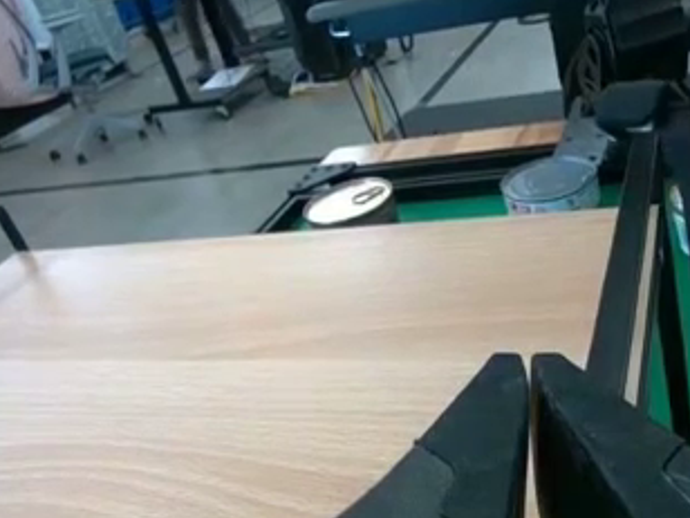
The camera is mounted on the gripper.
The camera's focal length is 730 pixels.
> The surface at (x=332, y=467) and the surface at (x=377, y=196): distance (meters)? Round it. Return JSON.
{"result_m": 0.46}
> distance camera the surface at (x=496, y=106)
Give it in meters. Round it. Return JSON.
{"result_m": 3.20}
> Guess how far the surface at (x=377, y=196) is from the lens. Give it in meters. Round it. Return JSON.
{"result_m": 0.67}
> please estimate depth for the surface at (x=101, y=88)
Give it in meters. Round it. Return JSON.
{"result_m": 5.13}
